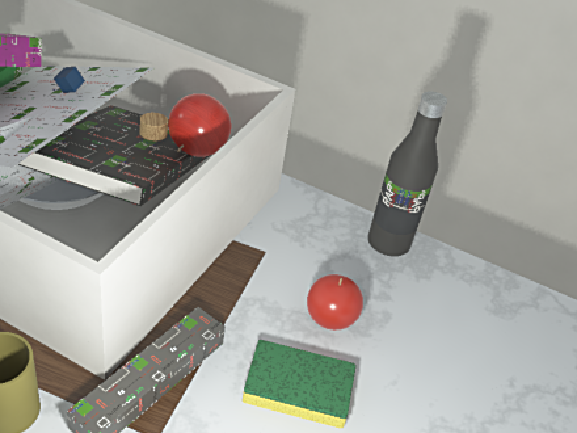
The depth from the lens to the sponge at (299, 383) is 33 in.
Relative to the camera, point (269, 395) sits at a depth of 32 in.
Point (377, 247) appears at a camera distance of 41 in.
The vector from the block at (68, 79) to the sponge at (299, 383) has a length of 19 in.
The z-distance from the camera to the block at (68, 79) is 39 in.
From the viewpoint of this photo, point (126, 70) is 42 in away.
